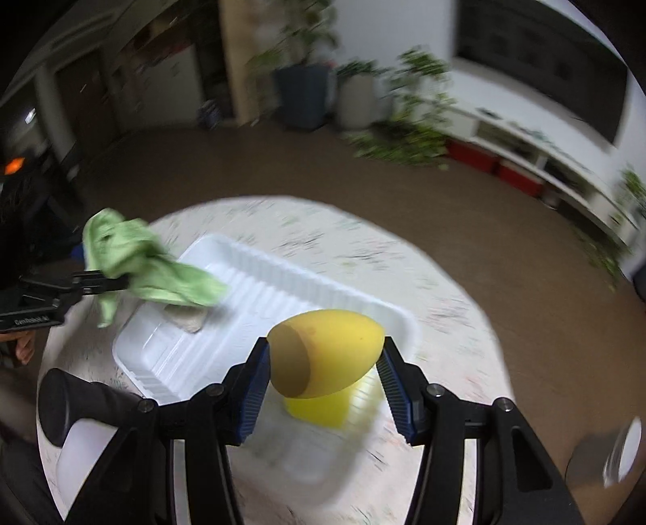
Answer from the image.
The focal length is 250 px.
farther item, the cloth seen at <117, 246> vs the yellow egg-shaped sponge seen at <319, 350>: the cloth
breadth of the yellow egg-shaped sponge seen at <319, 350>: 4.8 cm
Euclidean distance the cloth seen at <117, 246> to the yellow egg-shaped sponge seen at <319, 350>: 16.6 cm
